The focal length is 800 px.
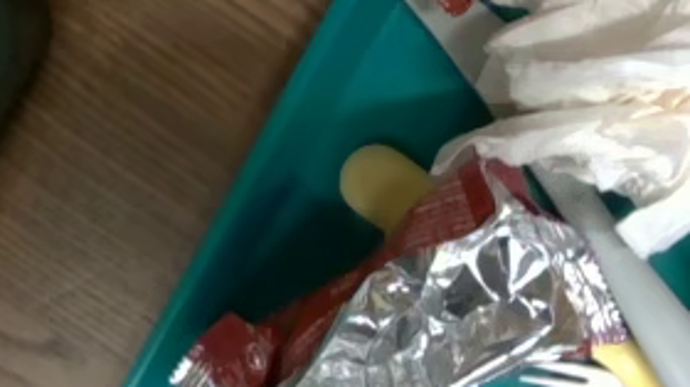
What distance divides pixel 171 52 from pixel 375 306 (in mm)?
108

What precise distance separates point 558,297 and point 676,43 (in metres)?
0.078

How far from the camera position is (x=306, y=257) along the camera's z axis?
25.6cm

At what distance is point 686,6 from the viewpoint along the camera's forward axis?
7.44 inches

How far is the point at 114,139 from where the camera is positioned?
0.253 metres

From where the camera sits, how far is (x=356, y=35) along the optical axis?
0.769 feet

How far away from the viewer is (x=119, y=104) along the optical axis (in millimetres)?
250

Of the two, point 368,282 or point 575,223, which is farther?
point 575,223

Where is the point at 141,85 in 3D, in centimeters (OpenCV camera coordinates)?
(-6.4, -3.4, 24.8)

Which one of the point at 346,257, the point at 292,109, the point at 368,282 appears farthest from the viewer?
the point at 346,257

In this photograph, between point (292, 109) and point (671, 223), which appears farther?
point (292, 109)

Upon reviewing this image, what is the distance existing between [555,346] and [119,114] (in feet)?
0.488

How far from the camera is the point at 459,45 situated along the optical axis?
0.229 meters

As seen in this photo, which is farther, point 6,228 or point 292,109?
point 6,228

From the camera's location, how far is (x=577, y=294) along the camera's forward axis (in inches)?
9.18

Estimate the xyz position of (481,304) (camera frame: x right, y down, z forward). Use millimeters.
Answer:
(32, 27, 195)

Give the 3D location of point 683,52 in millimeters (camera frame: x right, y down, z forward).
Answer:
(75, -31, 183)

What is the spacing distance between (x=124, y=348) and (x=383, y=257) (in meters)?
0.121

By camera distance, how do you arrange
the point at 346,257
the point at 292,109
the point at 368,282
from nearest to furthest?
the point at 368,282
the point at 292,109
the point at 346,257

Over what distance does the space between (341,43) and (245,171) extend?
0.154 feet

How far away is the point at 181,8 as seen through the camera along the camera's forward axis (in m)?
0.242

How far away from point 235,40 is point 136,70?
33 mm

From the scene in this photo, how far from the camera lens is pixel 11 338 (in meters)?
0.271
